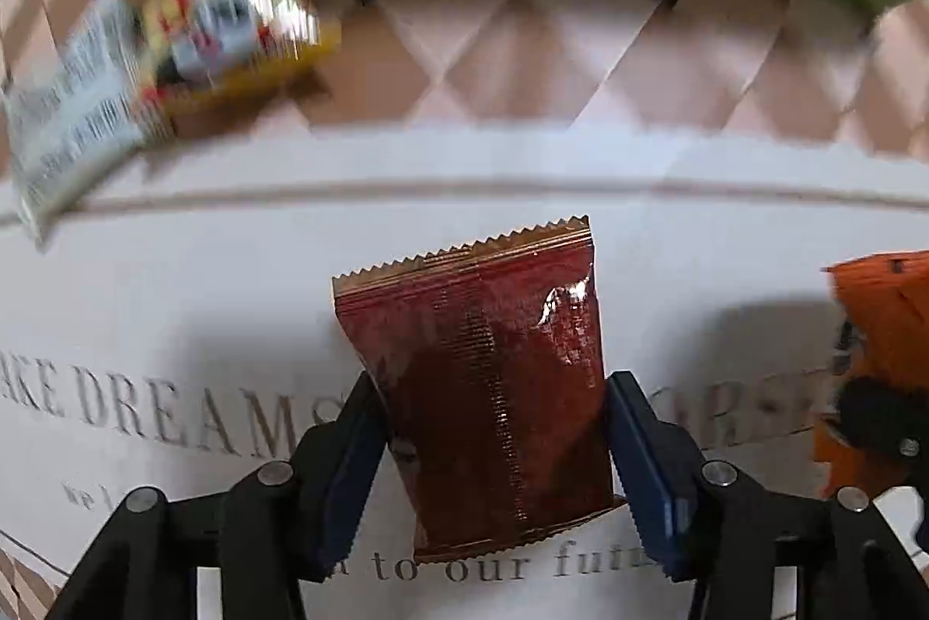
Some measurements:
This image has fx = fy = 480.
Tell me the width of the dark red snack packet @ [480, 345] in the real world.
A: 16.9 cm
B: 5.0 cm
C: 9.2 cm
B
